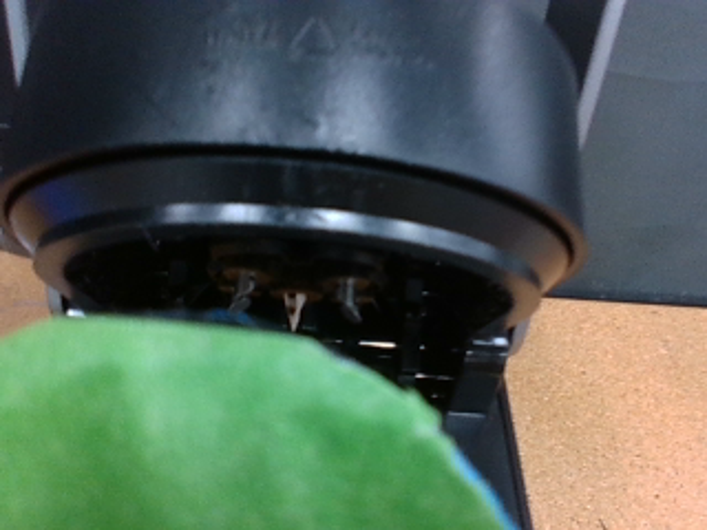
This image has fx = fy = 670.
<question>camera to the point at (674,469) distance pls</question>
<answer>approx. 48.7 centimetres</answer>
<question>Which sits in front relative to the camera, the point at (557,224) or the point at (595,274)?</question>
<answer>the point at (557,224)</answer>
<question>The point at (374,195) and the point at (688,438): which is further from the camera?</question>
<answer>the point at (688,438)</answer>
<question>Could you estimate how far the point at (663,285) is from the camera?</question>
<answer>approx. 61.2 centimetres</answer>
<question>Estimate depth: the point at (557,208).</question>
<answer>approx. 10.2 centimetres</answer>
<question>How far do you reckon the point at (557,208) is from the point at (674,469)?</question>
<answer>approx. 45.8 centimetres</answer>
